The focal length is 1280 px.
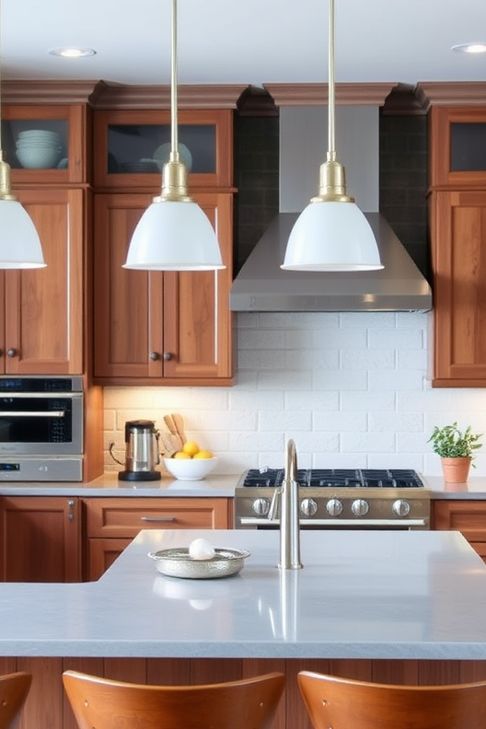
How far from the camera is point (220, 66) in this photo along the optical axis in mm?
5461

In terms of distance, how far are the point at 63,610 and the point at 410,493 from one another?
9.48 ft

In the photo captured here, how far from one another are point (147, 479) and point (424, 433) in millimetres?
1400

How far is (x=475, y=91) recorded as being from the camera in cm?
587

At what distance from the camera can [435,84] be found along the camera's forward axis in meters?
5.87

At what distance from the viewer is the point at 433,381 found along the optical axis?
19.5ft

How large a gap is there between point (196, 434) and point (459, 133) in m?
1.86

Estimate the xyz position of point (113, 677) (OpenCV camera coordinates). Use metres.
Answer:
(-0.29, 0.71, 2.85)

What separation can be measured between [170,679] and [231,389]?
3471 millimetres

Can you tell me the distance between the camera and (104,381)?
19.6 ft

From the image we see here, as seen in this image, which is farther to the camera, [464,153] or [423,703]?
[464,153]

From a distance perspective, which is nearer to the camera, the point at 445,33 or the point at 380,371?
the point at 445,33

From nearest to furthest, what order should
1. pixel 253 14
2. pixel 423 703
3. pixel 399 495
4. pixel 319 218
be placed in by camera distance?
1. pixel 423 703
2. pixel 319 218
3. pixel 253 14
4. pixel 399 495

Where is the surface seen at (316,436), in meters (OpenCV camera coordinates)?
(0.36, 0.35, 6.28)

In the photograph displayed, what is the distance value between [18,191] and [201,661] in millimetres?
3400

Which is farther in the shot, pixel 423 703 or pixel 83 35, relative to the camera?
pixel 83 35

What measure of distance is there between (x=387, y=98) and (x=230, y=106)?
2.39 feet

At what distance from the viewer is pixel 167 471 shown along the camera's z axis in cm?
623

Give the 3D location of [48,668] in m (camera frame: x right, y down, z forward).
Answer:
(-0.44, 0.69, 2.87)

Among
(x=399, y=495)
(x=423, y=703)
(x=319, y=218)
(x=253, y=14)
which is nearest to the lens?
(x=423, y=703)

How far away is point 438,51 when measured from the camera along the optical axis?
5.28 metres

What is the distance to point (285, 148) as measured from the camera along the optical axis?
5.91 meters

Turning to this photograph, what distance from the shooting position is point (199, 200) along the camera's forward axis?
589 cm
